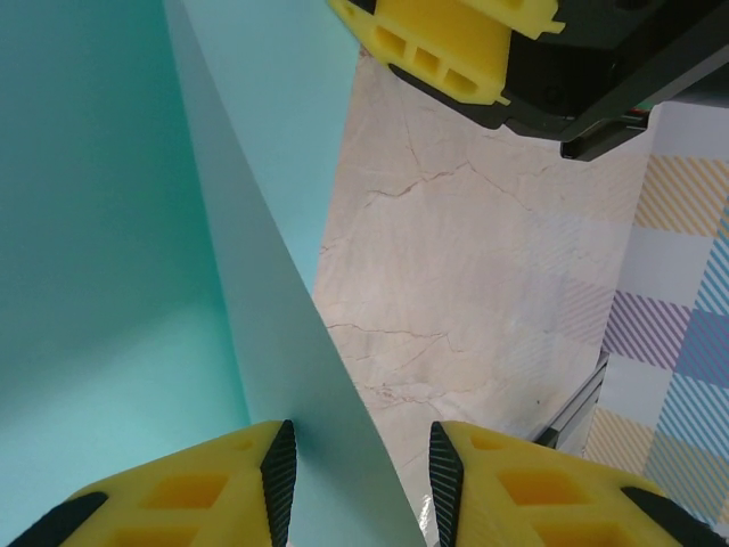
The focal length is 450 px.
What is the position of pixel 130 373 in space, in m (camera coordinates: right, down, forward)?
(-0.057, 0.024, 0.110)

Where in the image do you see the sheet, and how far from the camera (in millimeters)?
(114, 228), 99 millimeters

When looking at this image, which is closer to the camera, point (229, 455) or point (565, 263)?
point (229, 455)

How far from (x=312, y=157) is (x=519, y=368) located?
0.268m

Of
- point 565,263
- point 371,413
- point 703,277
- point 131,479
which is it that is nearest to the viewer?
point 131,479

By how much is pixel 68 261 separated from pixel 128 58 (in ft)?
0.146

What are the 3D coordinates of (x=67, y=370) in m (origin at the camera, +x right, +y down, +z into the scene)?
(-0.065, 0.021, 0.099)

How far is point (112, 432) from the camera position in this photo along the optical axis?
111 millimetres

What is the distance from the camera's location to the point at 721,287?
51.0 cm

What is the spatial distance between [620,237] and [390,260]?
407mm

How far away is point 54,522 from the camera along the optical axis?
0.190 feet

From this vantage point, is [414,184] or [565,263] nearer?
[414,184]

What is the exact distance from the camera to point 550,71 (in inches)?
4.55

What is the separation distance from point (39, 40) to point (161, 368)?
0.251 feet

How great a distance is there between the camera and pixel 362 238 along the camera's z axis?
0.163m

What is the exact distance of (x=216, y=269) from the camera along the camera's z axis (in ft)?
0.398

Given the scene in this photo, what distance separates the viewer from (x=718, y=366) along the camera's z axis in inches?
20.69

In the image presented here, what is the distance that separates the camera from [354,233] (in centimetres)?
15.9
